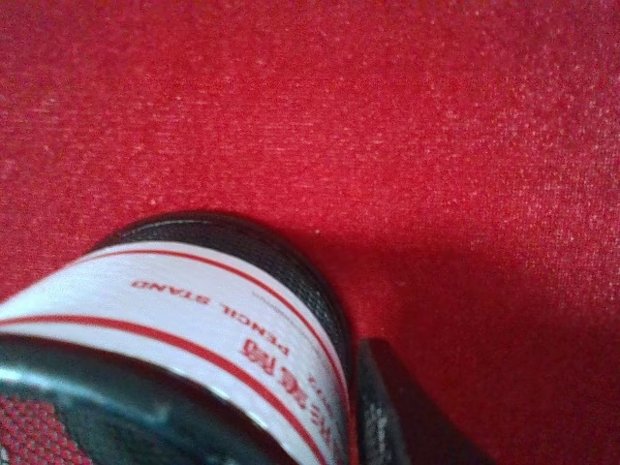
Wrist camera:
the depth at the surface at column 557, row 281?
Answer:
146mm.
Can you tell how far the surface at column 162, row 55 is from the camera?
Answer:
149mm.
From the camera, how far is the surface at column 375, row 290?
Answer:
153mm.
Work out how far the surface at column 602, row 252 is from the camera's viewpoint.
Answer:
143mm.
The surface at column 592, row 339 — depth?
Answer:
147mm.
